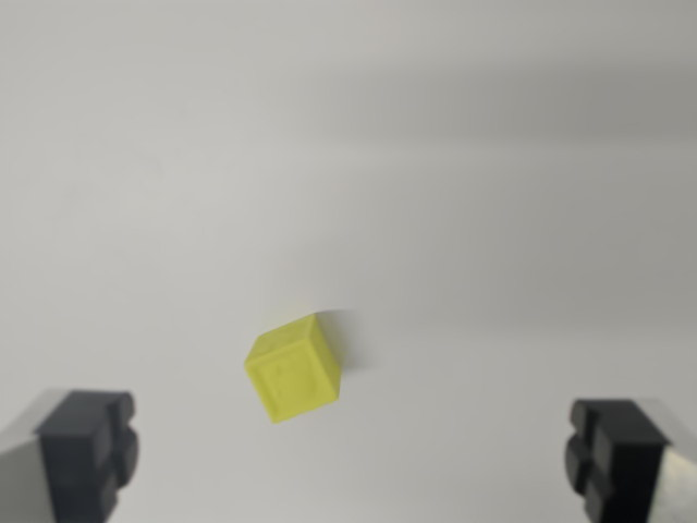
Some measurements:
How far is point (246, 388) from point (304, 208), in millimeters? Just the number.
164
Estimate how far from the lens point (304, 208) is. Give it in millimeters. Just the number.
434
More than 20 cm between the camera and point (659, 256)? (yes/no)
yes
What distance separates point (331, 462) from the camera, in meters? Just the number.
0.488
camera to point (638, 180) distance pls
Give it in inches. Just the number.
16.6
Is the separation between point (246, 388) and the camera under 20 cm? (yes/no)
no
